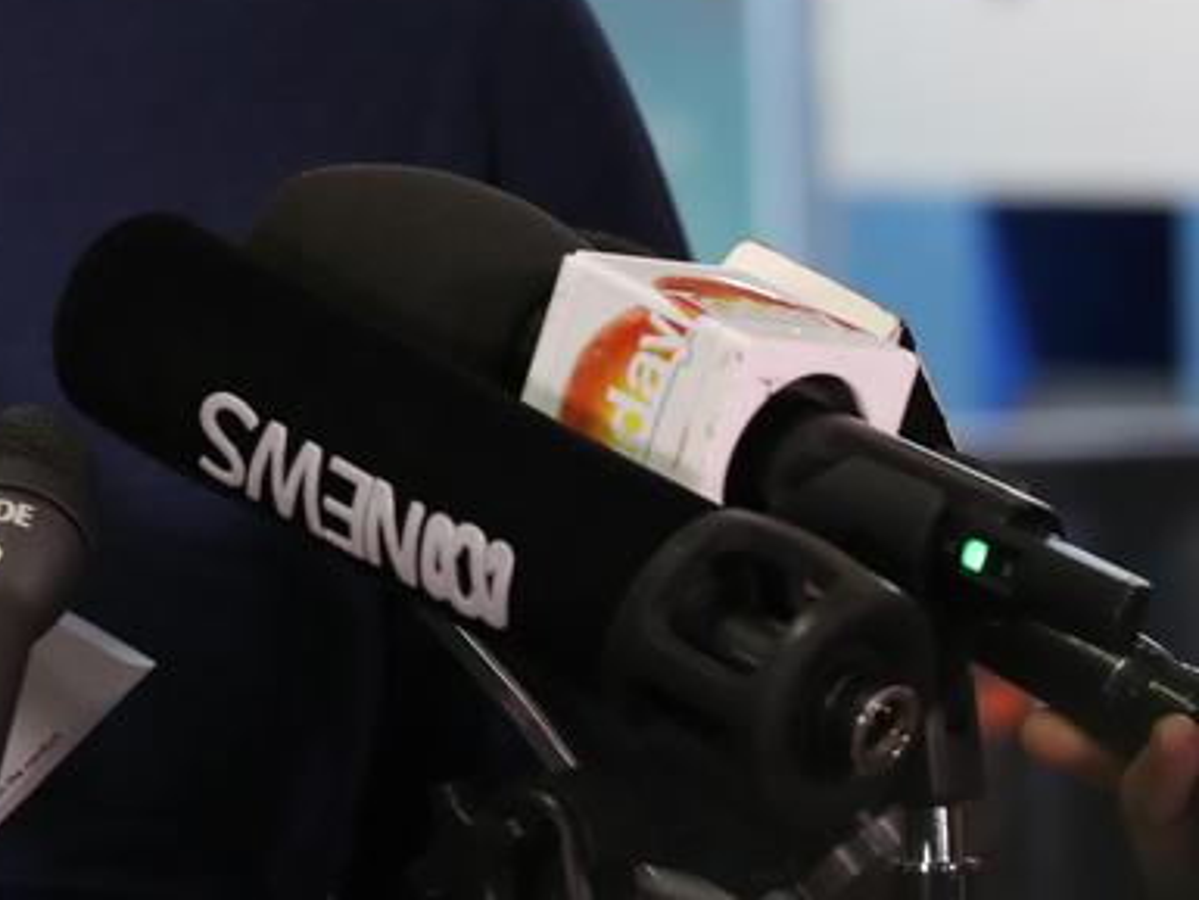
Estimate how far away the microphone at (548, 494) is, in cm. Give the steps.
Edges: (55, 313), (921, 757)
Actual size parallel to the image plane: about 20.5 cm
Size in the image = sqrt((921 - 55)^2 + (757 - 313)^2) = 973 px
Focal length: about 13300 px
Depth = focal length * actual size / size in the image = 13300 * 20.5 / 973 = 280.2 cm
